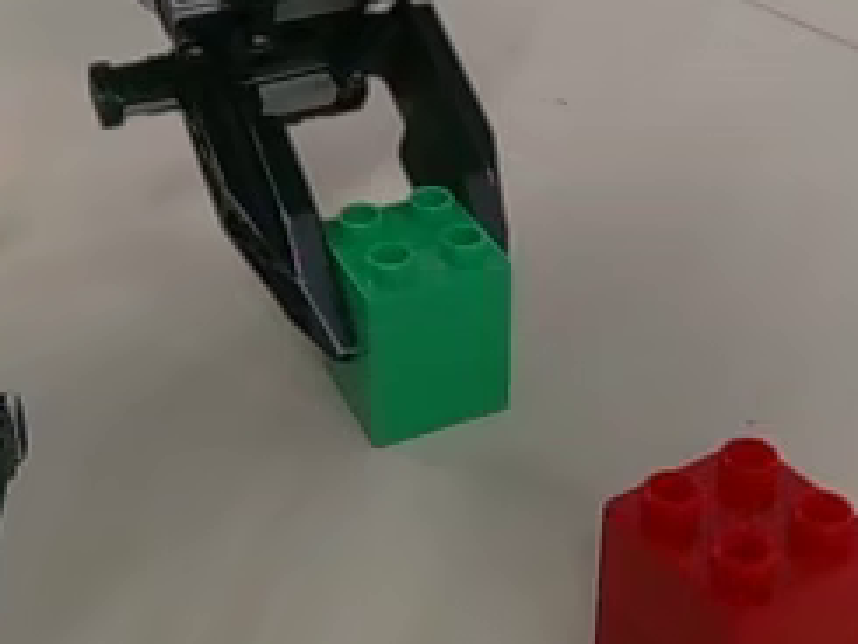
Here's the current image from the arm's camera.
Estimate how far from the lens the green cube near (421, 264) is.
0.276 m
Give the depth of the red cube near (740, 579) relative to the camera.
0.197 m
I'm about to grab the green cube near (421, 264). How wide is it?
0.032 m
